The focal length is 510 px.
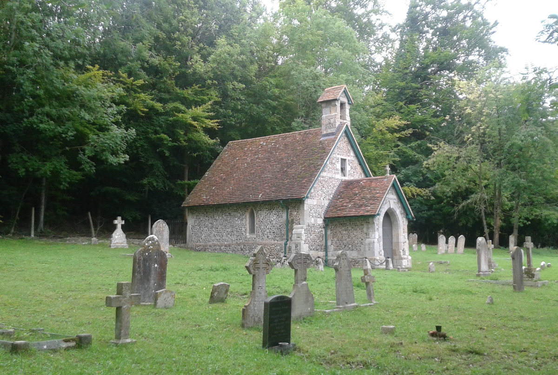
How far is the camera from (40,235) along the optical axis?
27.6m

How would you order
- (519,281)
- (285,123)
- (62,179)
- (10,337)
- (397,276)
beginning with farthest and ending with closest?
(285,123)
(62,179)
(397,276)
(519,281)
(10,337)

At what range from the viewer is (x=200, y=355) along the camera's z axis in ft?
24.7

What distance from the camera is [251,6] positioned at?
4353cm

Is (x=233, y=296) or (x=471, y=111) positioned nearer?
(x=233, y=296)

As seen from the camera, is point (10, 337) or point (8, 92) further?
point (8, 92)

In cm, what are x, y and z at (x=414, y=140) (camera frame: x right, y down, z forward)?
(1214, -421, 4575)

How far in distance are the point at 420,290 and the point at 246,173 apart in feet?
47.4

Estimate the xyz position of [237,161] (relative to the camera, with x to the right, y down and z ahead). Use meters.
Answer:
(-2.35, -1.49, 29.23)

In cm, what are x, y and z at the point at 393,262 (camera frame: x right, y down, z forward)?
(546, 357, 2434)

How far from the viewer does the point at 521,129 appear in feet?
119

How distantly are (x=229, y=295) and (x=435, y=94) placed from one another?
124 ft

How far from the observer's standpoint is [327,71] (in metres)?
38.6

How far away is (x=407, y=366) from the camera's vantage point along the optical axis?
293 inches

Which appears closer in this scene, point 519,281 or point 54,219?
point 519,281

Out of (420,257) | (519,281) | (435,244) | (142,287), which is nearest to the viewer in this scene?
(142,287)

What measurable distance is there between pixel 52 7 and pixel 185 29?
12.3 m

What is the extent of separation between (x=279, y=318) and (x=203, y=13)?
33048 millimetres

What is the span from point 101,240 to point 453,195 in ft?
91.7

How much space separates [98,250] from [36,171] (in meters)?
5.58

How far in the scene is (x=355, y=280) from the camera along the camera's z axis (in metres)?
17.3

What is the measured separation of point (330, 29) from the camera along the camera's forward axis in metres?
37.5

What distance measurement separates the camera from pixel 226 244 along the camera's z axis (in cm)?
2686
